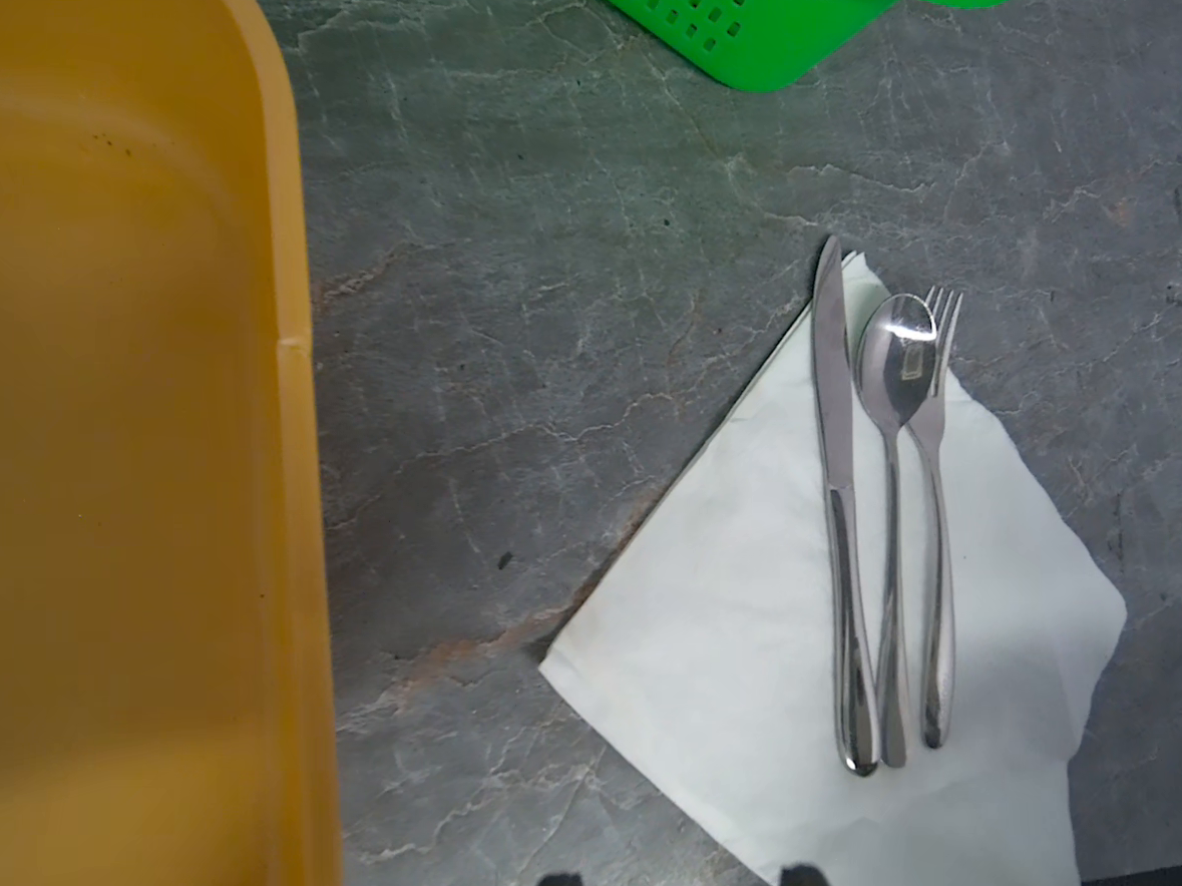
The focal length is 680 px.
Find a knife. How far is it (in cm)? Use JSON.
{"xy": [859, 741], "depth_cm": 24.1}
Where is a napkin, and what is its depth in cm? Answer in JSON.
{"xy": [686, 660], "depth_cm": 21.9}
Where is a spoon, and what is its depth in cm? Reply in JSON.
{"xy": [899, 335], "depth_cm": 25.4}
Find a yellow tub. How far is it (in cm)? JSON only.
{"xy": [17, 845], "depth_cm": 15.0}
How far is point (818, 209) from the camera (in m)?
0.266
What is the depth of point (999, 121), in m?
0.315
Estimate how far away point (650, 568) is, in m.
0.218
